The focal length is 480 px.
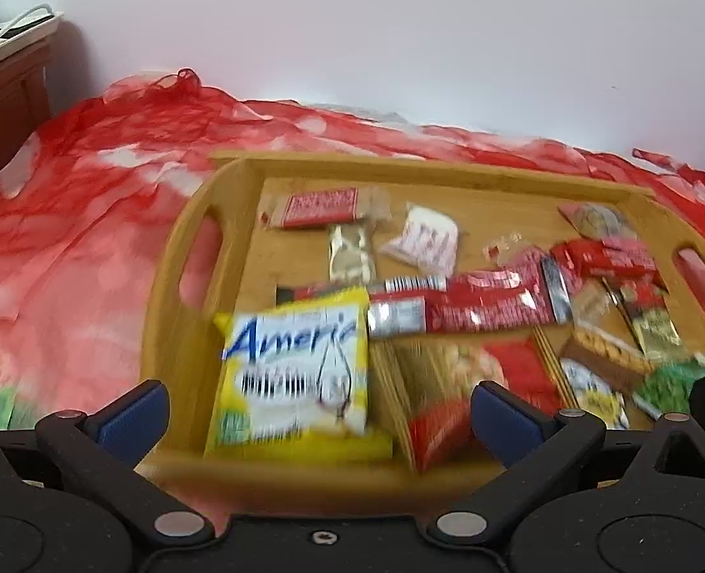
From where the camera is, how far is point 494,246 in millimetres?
312

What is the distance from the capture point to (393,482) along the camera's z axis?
6.72 inches

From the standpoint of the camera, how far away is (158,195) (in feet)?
1.088

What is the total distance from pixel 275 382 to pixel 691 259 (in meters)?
0.334

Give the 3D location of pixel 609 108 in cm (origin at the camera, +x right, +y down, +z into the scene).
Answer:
(33.3, -22.3, 52.2)

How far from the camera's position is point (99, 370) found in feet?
0.740

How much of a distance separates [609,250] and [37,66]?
0.587 metres

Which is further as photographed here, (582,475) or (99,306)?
(99,306)

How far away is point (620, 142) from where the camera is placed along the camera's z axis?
550 mm

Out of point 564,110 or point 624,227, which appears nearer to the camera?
point 624,227

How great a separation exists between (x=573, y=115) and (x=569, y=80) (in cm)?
4.9

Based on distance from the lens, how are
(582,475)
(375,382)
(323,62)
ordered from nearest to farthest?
(582,475)
(375,382)
(323,62)

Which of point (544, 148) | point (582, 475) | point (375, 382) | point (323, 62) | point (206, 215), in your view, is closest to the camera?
point (582, 475)

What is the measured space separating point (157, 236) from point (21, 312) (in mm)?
104

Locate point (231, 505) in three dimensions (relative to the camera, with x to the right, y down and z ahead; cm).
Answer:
(-4.7, 8.9, 17.6)

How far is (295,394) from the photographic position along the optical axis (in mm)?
197

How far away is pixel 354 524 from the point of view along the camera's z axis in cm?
6.3

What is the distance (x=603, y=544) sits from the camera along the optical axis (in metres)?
0.053

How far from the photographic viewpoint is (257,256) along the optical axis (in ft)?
0.939

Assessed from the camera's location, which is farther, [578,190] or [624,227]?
[578,190]

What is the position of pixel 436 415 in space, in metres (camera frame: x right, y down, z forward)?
(0.032, 0.049, 0.178)

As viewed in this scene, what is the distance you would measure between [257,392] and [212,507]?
53 mm

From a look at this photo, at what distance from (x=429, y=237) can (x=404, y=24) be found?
0.330 metres
